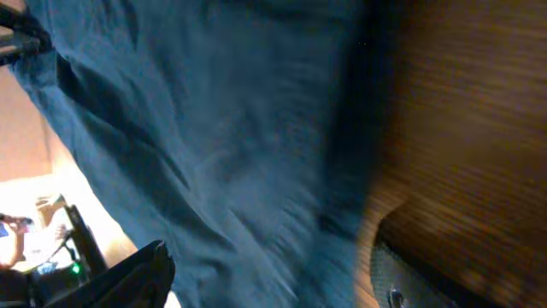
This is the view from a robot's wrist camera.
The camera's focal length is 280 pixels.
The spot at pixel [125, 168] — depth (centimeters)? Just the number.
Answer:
21
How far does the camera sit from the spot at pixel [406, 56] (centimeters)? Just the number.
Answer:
8
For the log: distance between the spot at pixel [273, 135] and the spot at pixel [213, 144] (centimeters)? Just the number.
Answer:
4
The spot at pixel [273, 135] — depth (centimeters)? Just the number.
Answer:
12
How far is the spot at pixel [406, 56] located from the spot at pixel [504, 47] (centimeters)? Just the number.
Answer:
2
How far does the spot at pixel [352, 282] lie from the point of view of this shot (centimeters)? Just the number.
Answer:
11
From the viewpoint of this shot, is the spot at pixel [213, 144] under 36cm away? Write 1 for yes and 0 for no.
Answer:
1
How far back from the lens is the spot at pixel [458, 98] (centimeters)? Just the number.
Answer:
8
